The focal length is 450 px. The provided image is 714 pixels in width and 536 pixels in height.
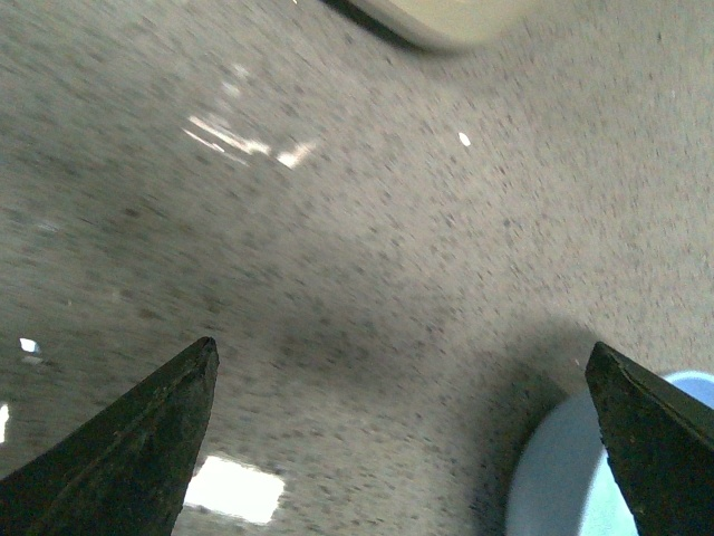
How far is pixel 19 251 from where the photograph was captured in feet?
0.41

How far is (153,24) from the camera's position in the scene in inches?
5.79

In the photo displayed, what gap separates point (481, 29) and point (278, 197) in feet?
0.33

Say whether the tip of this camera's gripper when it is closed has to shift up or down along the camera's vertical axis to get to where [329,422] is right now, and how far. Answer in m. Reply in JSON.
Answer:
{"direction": "down", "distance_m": 0.035}

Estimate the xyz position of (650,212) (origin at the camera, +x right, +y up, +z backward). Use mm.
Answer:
(185, 39, -277)

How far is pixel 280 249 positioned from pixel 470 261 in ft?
0.29

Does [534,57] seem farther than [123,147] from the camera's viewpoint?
Yes

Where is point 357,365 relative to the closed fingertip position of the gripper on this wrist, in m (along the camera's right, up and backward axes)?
(-0.010, -0.016, -0.067)

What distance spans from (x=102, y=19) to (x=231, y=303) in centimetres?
9.9

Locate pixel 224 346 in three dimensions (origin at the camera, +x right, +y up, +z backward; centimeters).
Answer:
(-4.3, -2.4, -14.7)

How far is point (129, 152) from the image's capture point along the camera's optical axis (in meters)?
0.14

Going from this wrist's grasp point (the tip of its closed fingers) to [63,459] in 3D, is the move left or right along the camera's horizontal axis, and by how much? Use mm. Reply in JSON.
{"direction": "left", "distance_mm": 53}

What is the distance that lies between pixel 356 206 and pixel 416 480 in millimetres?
111

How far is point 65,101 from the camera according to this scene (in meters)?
0.13

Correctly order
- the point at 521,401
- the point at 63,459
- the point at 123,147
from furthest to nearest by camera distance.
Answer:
1. the point at 521,401
2. the point at 123,147
3. the point at 63,459

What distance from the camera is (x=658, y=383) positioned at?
84mm

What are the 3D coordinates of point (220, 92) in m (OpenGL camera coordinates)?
(-0.048, 0.064, -0.156)

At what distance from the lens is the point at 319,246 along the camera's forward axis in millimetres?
167

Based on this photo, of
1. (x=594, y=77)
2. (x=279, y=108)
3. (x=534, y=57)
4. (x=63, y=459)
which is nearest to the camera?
(x=63, y=459)

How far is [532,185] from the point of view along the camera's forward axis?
22.7 centimetres

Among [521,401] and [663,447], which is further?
[521,401]

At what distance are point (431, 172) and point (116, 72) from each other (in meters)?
0.12

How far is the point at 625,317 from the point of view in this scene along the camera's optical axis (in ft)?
0.83

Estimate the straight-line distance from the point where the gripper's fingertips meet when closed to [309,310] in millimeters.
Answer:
67

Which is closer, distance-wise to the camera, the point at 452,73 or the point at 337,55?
the point at 337,55

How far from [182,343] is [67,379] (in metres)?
0.03

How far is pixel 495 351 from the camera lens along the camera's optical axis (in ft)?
0.66
